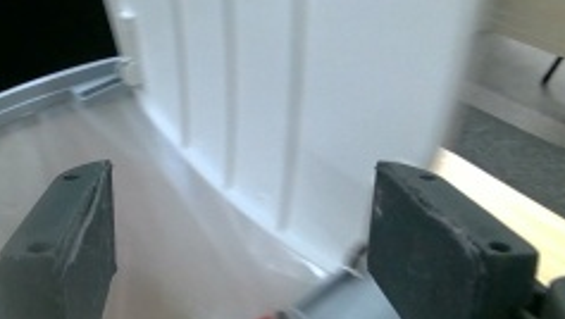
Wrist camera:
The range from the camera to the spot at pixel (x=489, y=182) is fifty-six centimetres.
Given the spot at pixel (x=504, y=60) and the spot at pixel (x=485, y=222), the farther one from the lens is the spot at pixel (x=504, y=60).
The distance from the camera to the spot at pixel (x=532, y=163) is one hundred fifty-eight centimetres.
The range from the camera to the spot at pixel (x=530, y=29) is one hundred sixty-two centimetres.
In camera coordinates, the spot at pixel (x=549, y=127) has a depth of one hundred seventy-one centimetres.
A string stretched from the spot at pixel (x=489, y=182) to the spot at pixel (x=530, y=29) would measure one hundred twenty-four centimetres.
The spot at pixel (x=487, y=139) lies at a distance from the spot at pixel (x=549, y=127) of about twenty-one centimetres.
